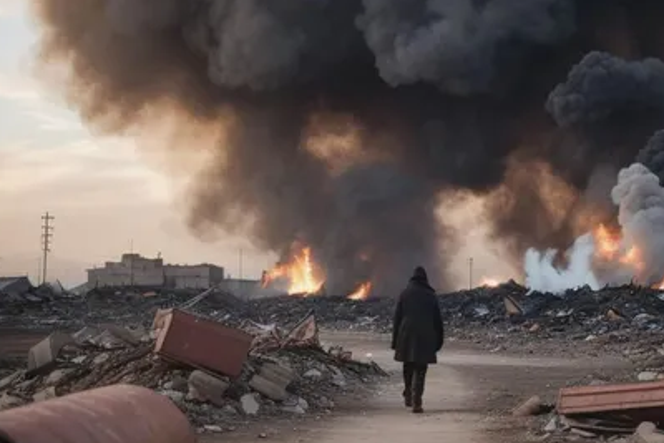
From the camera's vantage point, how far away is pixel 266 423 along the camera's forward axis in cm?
1229

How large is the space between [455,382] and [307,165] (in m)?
41.4

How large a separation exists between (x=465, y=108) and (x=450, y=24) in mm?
5677

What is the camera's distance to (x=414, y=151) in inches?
2312

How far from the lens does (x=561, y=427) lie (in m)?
11.1

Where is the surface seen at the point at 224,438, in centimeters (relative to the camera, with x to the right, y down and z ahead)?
(-109, 224, 1110)

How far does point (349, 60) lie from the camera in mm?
57925

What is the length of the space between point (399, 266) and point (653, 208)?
17537mm

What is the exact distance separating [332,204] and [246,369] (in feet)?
148

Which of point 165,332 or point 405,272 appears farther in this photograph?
point 405,272

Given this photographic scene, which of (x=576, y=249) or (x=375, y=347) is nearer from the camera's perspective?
(x=375, y=347)

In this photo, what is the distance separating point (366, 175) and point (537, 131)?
9.75m

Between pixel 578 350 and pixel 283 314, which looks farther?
pixel 283 314

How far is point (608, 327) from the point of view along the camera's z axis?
3268 cm

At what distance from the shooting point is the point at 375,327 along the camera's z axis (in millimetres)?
41384

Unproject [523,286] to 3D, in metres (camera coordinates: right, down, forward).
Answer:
(9.12, 3.08, 49.74)

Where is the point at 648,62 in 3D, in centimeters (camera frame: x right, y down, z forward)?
(1589, -801, 5180)

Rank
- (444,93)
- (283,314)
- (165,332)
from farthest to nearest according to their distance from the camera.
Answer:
(444,93) > (283,314) > (165,332)

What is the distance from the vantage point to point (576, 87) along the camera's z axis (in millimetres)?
50638

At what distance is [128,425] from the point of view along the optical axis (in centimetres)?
650

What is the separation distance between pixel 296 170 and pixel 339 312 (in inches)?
554

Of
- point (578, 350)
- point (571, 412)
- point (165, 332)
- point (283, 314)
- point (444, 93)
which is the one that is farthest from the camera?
point (444, 93)

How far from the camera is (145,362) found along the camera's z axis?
13603 millimetres
